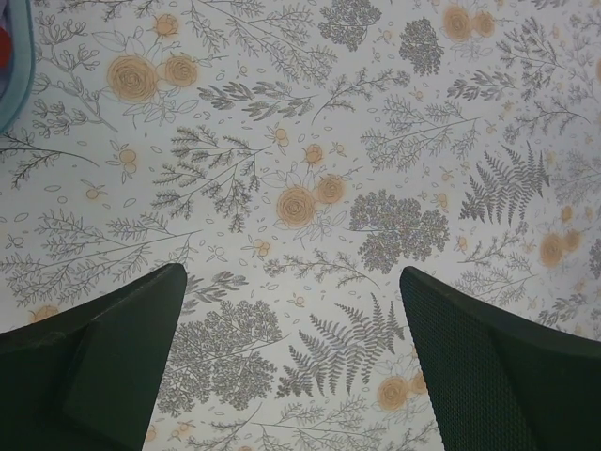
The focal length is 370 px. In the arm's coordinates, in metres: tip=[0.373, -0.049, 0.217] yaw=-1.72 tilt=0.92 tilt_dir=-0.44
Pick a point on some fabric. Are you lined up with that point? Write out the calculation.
Fabric: pixel (297, 150)
Spot straight below the gripper: (214, 246)
Error right in the picture ≈ 0.079 m
Error up in the picture ≈ 0.092 m
Picture right, in the arm's axes = (cos(yaw), sin(yaw)) = (cos(-1.72), sin(-1.72)) = (-0.149, -0.989)
Picture up, in the arm's axes = (-sin(yaw), cos(yaw)) = (0.989, -0.149)
Move = error right × picture right + error up × picture up = 0.079 × (-0.149, -0.989) + 0.092 × (0.989, -0.149) = (0.079, -0.092) m
New position = tip + move = (0.373, -0.049) + (0.079, -0.092) = (0.452, -0.141) m
Distance to move = √(0.079² + (-0.092)²) = 0.121 m
Lined up (within 0.02 m)? 0.121 ≥ 0.02, so no
